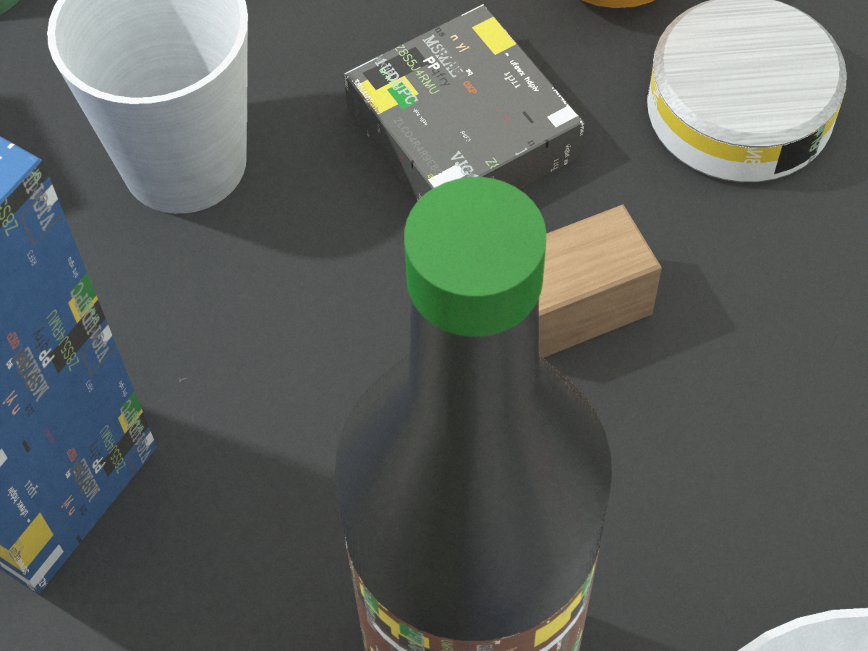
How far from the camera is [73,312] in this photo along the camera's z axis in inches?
20.71

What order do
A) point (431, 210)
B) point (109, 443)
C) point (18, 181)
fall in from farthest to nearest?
1. point (109, 443)
2. point (18, 181)
3. point (431, 210)

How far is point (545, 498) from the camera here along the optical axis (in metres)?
0.397

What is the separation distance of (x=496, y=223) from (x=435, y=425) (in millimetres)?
68

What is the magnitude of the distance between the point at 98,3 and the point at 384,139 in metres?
0.136

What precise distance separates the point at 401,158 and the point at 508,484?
32.1 centimetres

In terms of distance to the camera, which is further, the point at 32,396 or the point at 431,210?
the point at 32,396

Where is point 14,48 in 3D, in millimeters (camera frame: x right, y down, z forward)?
(-200, -132, 746)

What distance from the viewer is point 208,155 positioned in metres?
0.659

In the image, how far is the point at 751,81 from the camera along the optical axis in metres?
0.684

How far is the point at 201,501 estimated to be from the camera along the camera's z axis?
0.627m

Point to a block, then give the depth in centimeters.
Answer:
[594,280], 62.8 centimeters

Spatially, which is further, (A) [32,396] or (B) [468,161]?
(B) [468,161]

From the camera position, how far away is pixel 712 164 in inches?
27.13

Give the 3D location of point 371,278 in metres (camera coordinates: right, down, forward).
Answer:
(-0.027, -0.021, 0.678)

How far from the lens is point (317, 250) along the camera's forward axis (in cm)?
68.6

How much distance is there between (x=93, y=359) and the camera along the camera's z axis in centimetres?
55.5

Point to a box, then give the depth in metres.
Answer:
(463,108), 0.689 metres

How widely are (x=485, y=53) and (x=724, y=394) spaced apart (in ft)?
0.619
